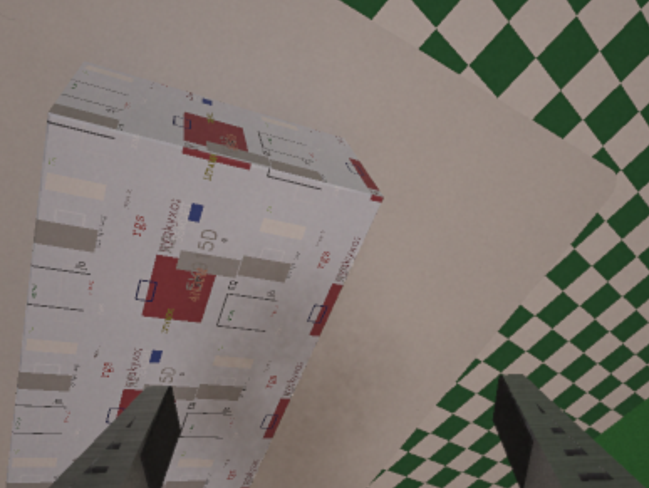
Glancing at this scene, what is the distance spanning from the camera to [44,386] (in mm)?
215

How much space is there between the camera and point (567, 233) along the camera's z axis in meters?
0.33

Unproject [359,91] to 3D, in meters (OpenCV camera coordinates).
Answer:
(0.017, -0.075, 0.242)

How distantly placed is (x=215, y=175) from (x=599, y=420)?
471 mm

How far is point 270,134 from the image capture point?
0.22m

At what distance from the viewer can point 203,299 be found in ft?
0.68

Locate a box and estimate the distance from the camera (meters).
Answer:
(176, 277), 0.199 meters

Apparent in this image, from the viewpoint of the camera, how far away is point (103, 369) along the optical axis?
0.711 ft

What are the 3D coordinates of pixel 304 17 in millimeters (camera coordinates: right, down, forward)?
(-9, -100, 218)

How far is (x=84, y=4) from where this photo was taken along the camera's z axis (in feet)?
0.65

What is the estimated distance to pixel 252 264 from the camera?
0.20 metres

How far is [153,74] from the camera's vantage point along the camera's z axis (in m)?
0.22
